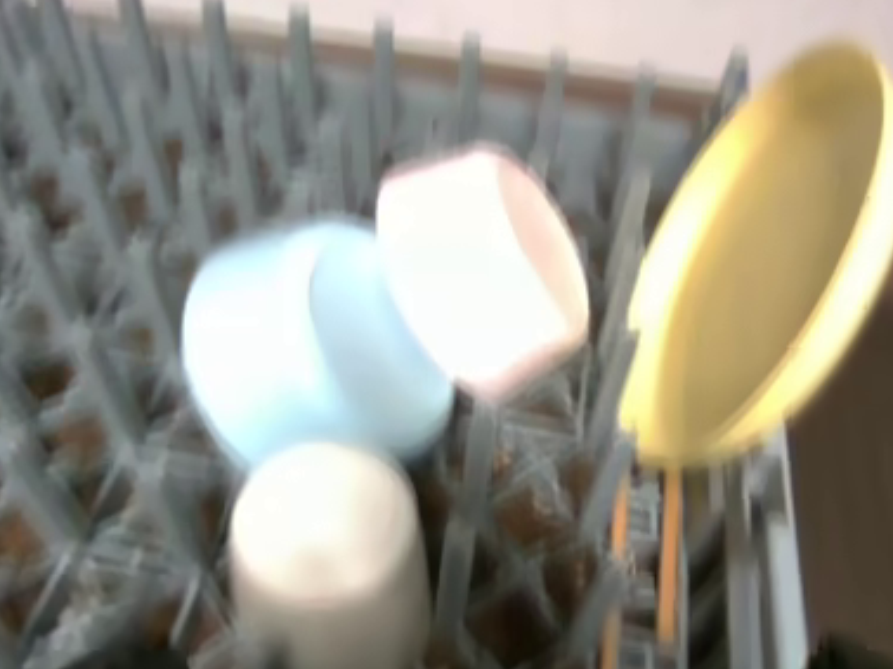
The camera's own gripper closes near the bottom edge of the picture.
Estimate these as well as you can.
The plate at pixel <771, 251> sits 0.290 m from the gripper's fingertips.
